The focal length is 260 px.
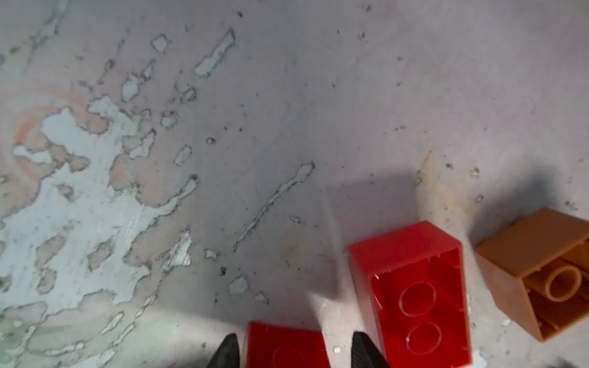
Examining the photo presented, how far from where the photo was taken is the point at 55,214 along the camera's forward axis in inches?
3.46

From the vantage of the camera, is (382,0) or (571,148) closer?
(382,0)

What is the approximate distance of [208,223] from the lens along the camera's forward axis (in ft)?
0.310

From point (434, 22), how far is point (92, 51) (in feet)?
0.351

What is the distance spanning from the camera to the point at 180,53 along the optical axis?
8.1cm

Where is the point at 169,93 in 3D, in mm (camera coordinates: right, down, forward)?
(-39, -26, 83)

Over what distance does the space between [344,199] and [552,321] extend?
90 millimetres

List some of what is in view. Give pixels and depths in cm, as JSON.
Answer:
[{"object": "red brick", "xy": [286, 367], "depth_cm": 8.9}, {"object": "brown brick", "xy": [553, 278], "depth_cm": 9.2}]

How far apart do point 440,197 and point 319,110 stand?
5.8 centimetres

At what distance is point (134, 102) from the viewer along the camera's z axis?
8.3 cm

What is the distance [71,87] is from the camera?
0.080 metres

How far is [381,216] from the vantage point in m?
0.102

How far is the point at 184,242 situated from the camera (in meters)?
0.095

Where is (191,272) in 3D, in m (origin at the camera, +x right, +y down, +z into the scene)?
(-0.039, 0.031, 0.098)

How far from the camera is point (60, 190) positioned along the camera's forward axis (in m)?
0.086

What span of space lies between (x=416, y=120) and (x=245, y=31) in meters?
0.064
